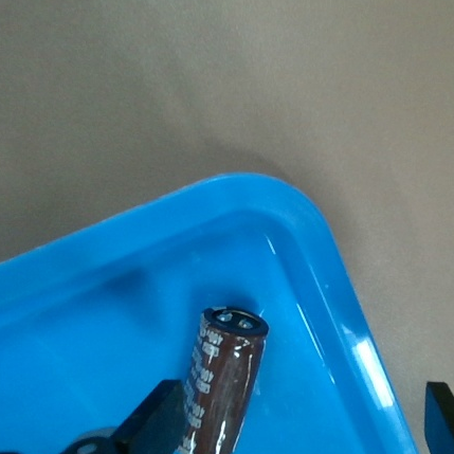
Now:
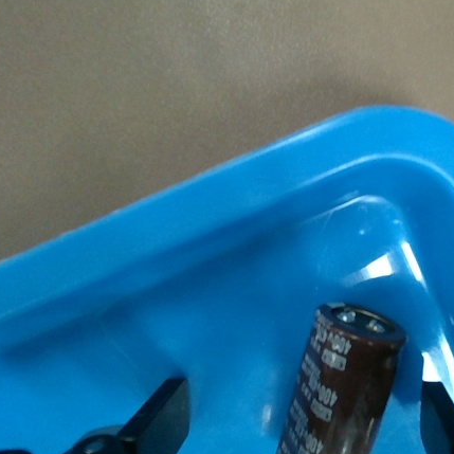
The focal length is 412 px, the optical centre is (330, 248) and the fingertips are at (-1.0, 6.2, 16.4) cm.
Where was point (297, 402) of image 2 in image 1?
[188, 380]
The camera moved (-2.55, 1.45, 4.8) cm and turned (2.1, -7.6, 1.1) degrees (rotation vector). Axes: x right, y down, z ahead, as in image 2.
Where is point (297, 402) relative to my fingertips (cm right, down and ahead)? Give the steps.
Match in image 1: (188, 380)
Lens distortion: small
With the camera's turn undone = (188, 380) rotated by (-2.1, 7.6, -1.1) degrees = (248, 394)
Shift in x = 248 - 297 = -49 px
Pixels from centre = 248 - 330 = -82 px
Depth = (focal length * move right - pixels from centre * move ahead) / shift = (412 * (-2.55) - (-82) * 4.8) / (-49) = (-1050.6 - (-393.6)) / (-49) = -657 / (-49) = 13.4 cm
Right of the camera = (x - centre x) * depth / focal length = (297 - 330) * 13.4 / 412 = -1.1 cm
Down from the camera = (y - centre y) * depth / focal length = (402 - 248) * 13.4 / 412 = 5.0 cm
Offset = (right, down, depth) - fingertips = (-1.1, 5.0, 13.4) - (-1.0, 6.2, 16.4) = (-0.1, -1.2, -3.0) cm
Would closing now pinch that exact spot? maybe
